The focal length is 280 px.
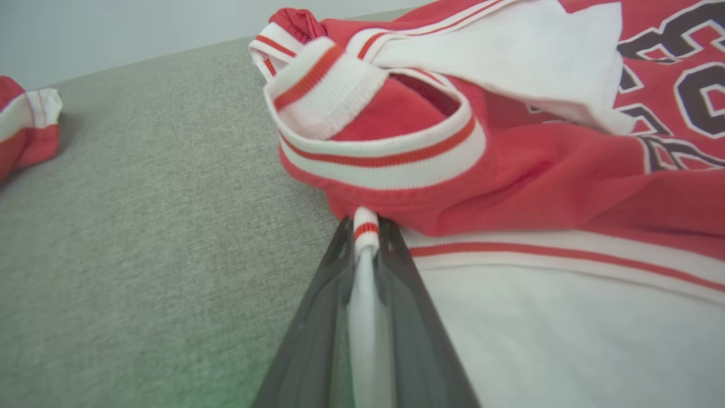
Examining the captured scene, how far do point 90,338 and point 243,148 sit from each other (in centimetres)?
8.5

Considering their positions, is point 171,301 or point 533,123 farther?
point 533,123

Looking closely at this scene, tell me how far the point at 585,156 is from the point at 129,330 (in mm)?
160

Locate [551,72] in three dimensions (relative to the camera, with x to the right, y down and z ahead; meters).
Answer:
(0.089, -0.058, 0.124)

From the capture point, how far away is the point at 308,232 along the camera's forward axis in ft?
0.32

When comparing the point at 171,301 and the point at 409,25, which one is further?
the point at 409,25

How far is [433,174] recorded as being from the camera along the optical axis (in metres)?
0.08

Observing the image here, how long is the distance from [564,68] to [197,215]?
175 millimetres

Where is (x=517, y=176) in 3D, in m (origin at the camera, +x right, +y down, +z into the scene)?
(0.054, -0.007, 0.095)

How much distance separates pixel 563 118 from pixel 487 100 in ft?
0.11

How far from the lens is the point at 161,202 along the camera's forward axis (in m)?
0.11

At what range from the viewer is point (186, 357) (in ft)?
0.25

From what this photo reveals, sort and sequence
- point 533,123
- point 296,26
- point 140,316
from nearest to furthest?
1. point 140,316
2. point 533,123
3. point 296,26

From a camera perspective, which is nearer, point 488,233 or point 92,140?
point 488,233

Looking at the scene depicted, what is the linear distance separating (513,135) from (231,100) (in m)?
0.14

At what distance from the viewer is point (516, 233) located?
9.2cm

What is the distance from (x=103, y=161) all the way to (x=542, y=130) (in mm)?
192

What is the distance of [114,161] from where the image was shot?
123 mm

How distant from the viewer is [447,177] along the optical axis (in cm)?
8.1

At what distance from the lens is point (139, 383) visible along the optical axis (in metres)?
0.07

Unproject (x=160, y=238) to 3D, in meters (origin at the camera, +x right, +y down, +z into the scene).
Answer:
(-0.073, 0.016, 0.098)

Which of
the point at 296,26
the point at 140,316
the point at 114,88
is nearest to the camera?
the point at 140,316

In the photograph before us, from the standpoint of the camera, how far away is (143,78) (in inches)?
6.72
